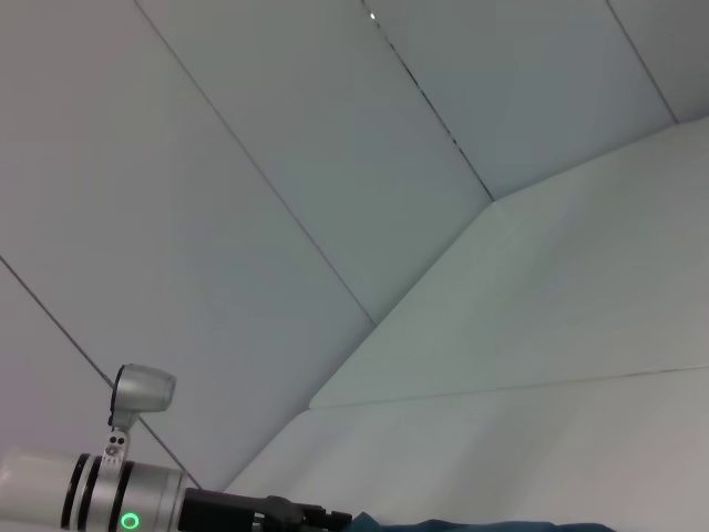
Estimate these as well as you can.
<question>For this image, determine the depth of point (581, 74). Give it in millimetres.</question>
<answer>1081</answer>
<question>Between point (644, 375) and point (358, 135), how much farther out is the latter? Give it in millimetres.</question>
<answer>695</answer>
<question>I'm trying to figure out how much farther back point (423, 208) is than point (153, 347). Any idea? Give it in millimetres.</question>
<answer>341</answer>
<question>how far away is point (187, 174) from the camera in this shot
Give it in millimetres.</question>
<answer>1032</answer>
<question>I'd like the distance from the camera to point (432, 484). Give it in millimetres.</question>
<answer>596</answer>
